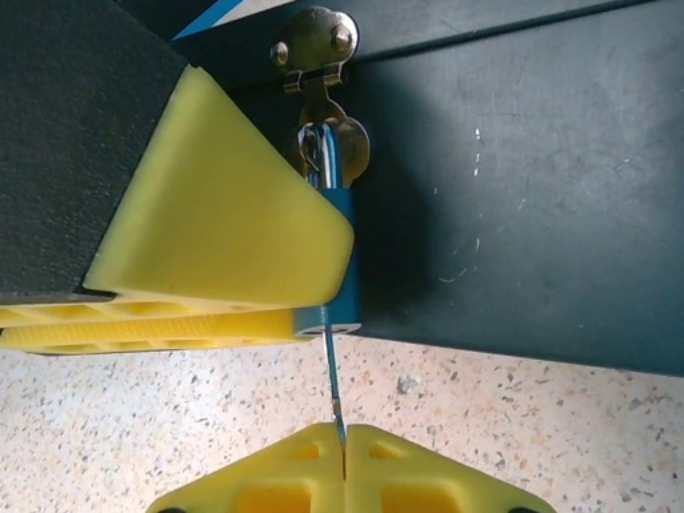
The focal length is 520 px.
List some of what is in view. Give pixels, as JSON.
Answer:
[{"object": "key", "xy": [332, 376]}]

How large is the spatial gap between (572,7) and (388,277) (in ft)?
0.186

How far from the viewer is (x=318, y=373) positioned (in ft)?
0.758

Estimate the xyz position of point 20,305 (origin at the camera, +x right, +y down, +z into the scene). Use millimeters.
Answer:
(-45, 7, 72)

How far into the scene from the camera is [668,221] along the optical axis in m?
0.080

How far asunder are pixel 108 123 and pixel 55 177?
0.033 feet

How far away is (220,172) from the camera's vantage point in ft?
0.245

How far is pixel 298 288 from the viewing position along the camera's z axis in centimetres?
8.3

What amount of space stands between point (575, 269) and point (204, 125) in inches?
2.53

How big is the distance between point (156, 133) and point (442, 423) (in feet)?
0.518

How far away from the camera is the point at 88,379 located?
30.7 cm

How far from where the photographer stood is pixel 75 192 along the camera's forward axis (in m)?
0.067

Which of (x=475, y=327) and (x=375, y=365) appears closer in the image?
(x=475, y=327)

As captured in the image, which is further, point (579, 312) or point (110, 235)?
point (579, 312)

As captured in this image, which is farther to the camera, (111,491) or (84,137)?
(111,491)

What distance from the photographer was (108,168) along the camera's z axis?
69mm

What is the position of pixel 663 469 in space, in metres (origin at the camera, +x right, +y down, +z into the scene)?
(0.095, 0.063, 0.153)

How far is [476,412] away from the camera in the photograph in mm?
189
